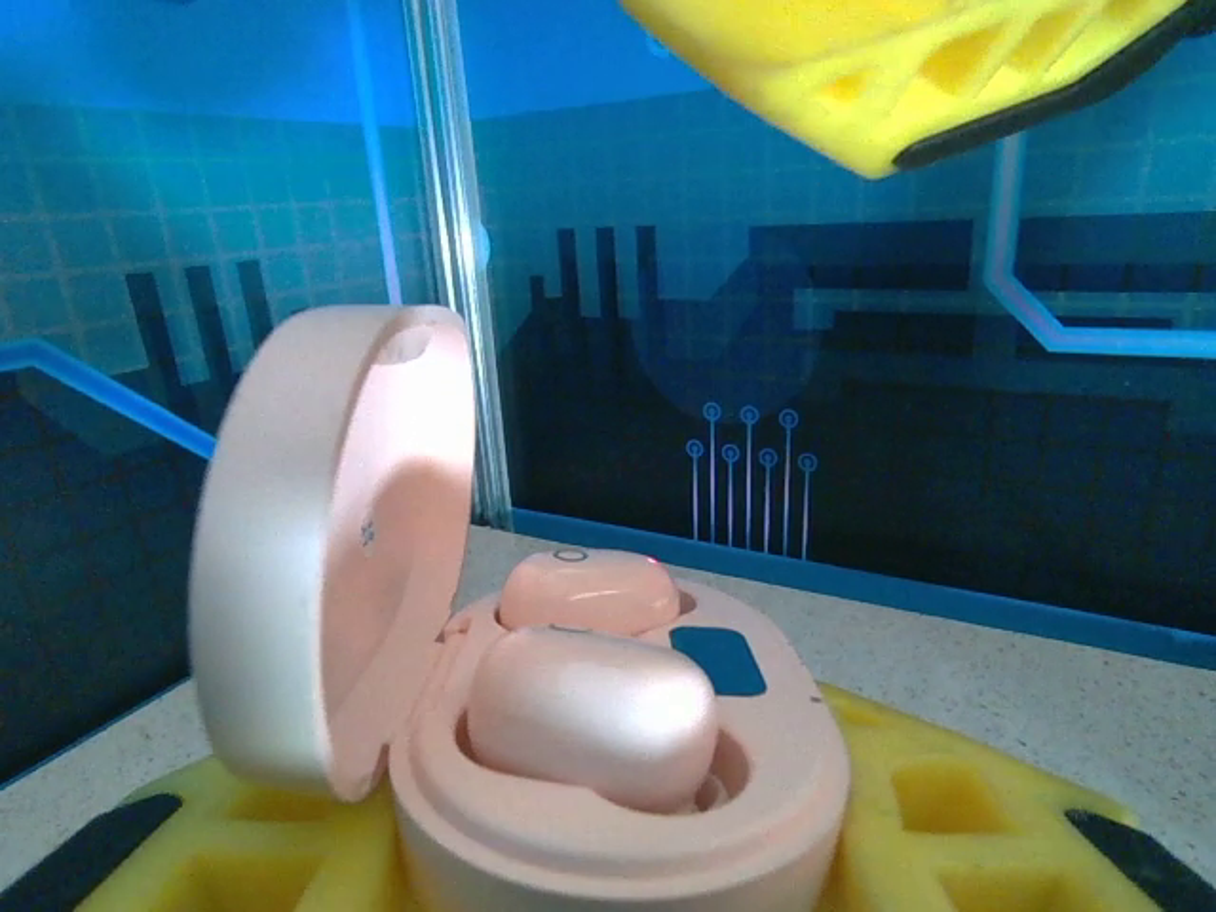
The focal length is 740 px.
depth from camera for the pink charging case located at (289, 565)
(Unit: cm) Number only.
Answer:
4.4
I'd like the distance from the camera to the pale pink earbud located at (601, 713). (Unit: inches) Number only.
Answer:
2.2
